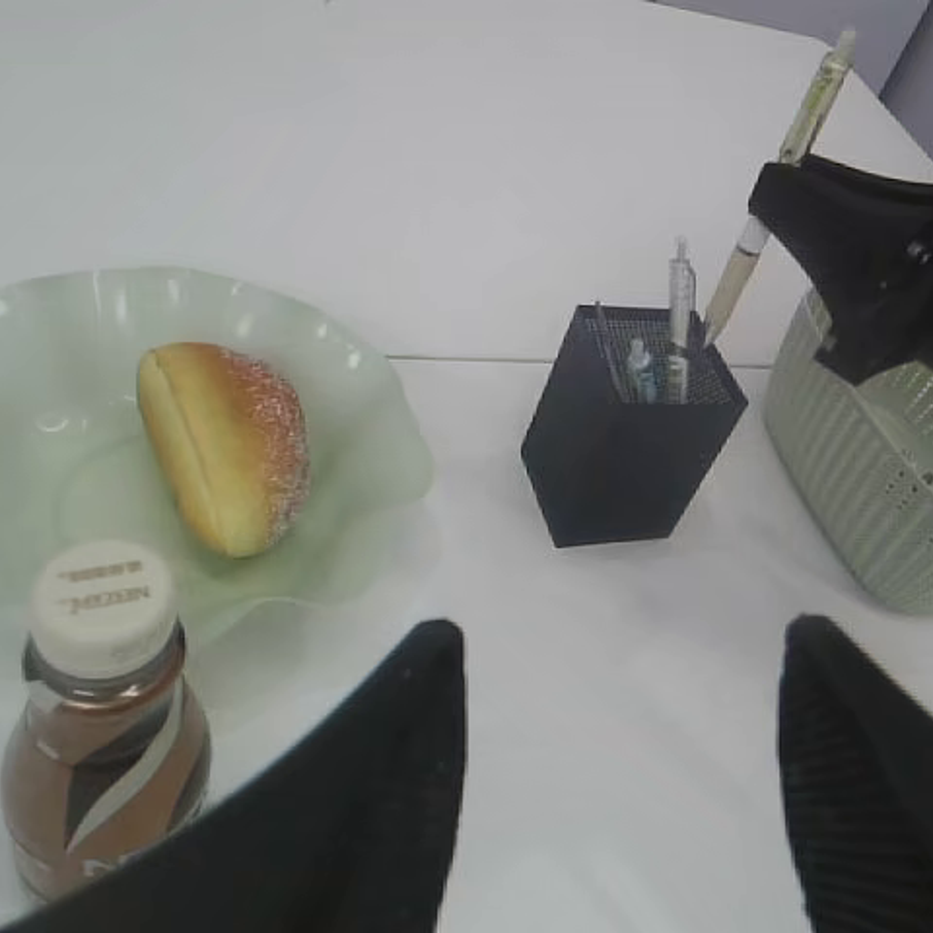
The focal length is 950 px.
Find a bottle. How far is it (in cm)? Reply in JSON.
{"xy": [107, 753], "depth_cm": 25.6}
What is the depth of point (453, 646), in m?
0.110
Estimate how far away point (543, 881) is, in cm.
38.5
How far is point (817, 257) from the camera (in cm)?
37.8
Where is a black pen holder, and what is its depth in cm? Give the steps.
Location: (617, 465)
Endpoints: (587, 543), (668, 338)
Apparent span = sqrt((668 - 587)**2 + (543 - 338)**2) = 220 px
True span ~ 11.8 cm
Distance = focal length * true span / apparent span = 950 * 11.8 / 220 = 51.0 cm
